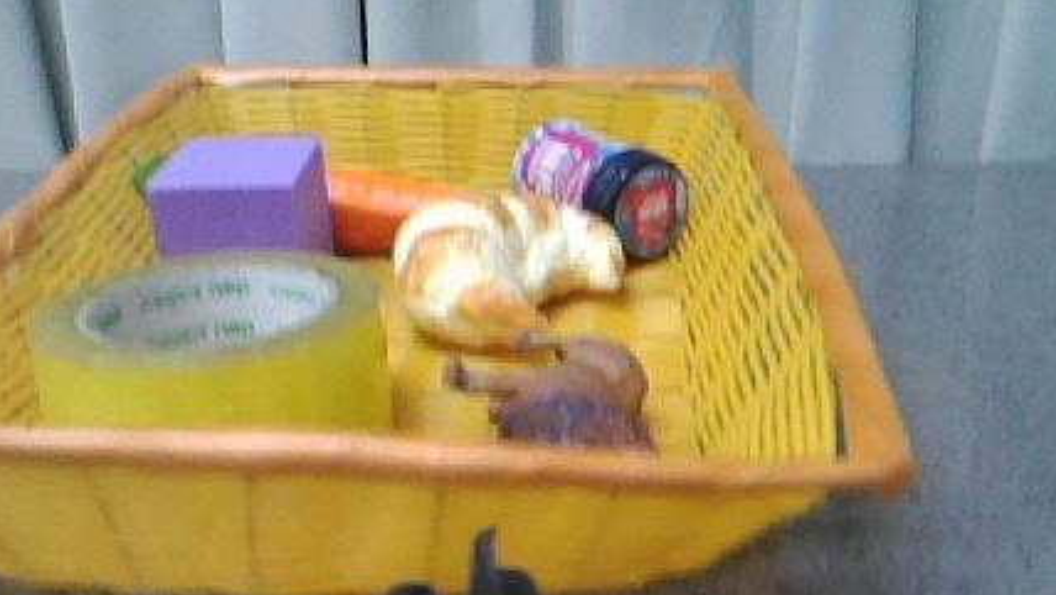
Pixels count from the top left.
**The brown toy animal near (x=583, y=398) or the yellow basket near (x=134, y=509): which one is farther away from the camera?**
The brown toy animal.

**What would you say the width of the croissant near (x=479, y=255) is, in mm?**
Best guess: 96 millimeters.

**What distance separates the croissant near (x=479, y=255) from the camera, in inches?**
I'd say 18.3 inches.

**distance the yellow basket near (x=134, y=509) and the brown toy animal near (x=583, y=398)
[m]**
About 0.131 meters, straight-line.

